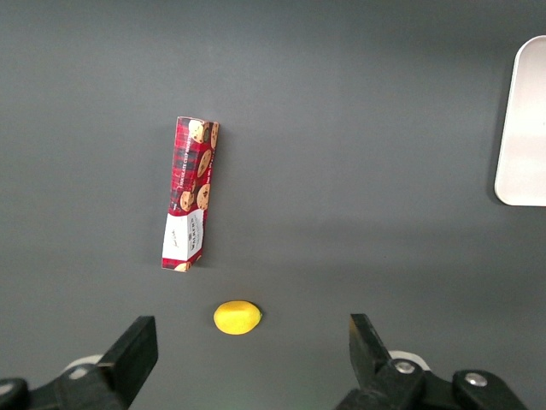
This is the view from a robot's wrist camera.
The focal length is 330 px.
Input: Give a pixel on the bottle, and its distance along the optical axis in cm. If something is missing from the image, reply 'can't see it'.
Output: can't see it
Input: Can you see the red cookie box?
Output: Yes.
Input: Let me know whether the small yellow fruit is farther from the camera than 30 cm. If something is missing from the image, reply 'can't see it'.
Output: Yes.
